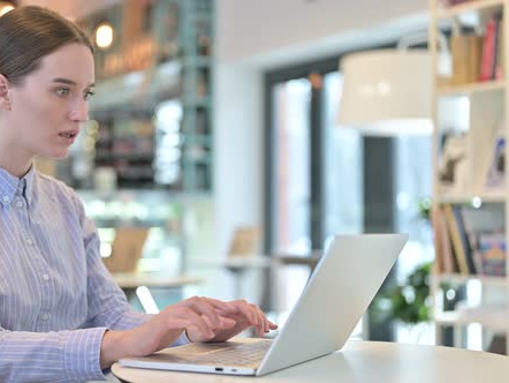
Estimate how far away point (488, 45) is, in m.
3.787
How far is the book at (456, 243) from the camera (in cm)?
385.7
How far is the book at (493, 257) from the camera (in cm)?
371.9
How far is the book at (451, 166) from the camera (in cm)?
399.6
